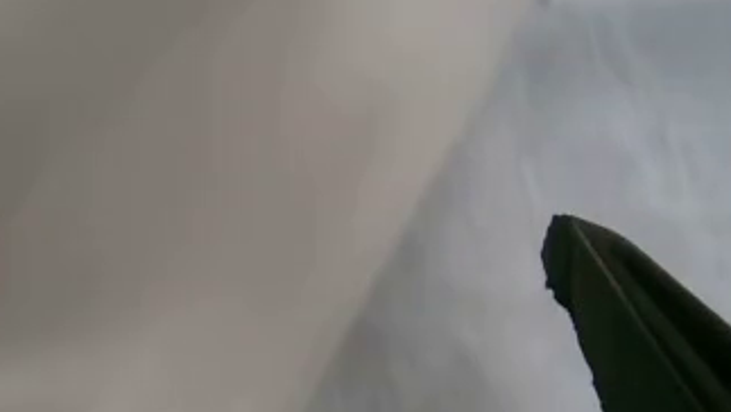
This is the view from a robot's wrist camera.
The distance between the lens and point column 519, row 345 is 66 centimetres.
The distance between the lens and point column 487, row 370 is 65 centimetres.
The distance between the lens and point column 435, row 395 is 66 centimetres.
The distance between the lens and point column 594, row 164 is 68 centimetres.
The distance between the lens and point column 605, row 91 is 69 centimetres.
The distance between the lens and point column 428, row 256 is 68 centimetres.
